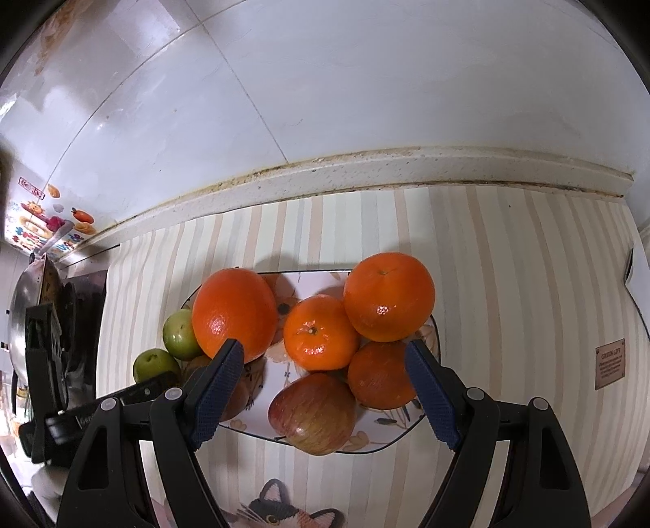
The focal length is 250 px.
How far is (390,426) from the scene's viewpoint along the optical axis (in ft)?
0.565

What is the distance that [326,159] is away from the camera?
0.251 meters

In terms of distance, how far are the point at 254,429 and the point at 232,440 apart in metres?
0.057

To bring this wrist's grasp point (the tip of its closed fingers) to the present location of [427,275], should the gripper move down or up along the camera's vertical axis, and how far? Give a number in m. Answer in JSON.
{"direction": "up", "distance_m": 0.037}

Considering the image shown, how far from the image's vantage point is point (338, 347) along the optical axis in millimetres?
177

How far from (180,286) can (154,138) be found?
200mm

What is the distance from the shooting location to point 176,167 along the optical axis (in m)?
0.253

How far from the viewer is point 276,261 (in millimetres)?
277

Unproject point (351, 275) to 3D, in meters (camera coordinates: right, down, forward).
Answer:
(0.020, 0.000, 0.174)

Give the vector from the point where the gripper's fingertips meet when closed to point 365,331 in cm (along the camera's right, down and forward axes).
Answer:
(2.8, 0.0, 3.4)

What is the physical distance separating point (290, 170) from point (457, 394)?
0.856 feet

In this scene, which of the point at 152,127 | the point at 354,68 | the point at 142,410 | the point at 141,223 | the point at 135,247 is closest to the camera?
the point at 142,410

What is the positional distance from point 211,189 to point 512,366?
0.395 meters

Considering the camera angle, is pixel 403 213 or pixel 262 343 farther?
pixel 403 213

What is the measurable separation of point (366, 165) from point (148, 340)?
376 millimetres

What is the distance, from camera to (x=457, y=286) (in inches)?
8.42

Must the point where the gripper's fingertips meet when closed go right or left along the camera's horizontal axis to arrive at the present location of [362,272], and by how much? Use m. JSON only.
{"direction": "right", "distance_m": 0.026}

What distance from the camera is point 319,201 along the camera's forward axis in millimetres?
287

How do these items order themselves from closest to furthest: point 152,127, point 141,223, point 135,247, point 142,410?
1. point 142,410
2. point 152,127
3. point 141,223
4. point 135,247

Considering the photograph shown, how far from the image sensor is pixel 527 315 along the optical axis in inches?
7.15

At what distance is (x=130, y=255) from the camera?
37.8 centimetres

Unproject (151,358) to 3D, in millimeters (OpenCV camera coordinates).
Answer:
(-166, 80, 193)

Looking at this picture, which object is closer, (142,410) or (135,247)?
(142,410)

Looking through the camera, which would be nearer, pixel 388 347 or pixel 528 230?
pixel 388 347

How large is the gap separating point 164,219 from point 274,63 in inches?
12.03

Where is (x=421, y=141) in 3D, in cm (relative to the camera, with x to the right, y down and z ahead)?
(10.2, -13.8, 21.7)

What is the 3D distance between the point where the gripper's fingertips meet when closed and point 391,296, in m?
0.052
